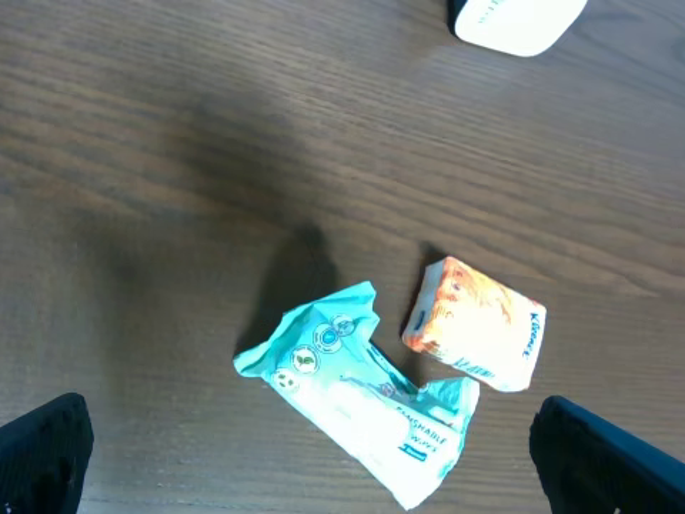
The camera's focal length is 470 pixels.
(1) How far into the scene is the point at 119,380, counting from the camera?
1) 1 inch
2) 8 inches
3) 2 inches
4) 4 inches
Solution: 2
(2) How much distance lies between the point at 635,240 and the point at 297,453, point to point?
1) 18 inches
2) 27 inches
3) 12 inches
Solution: 3
(3) Which one is closer up, the point at 521,449 or the point at 635,240?
1) the point at 635,240
2) the point at 521,449
Solution: 2
